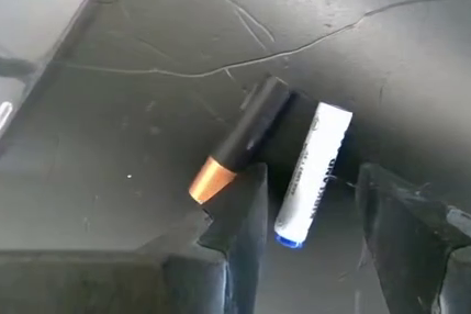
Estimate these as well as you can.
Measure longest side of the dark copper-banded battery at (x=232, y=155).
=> 4.3 cm
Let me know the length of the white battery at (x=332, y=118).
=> 4.3 cm
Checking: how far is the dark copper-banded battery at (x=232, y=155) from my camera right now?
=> 10.7 cm
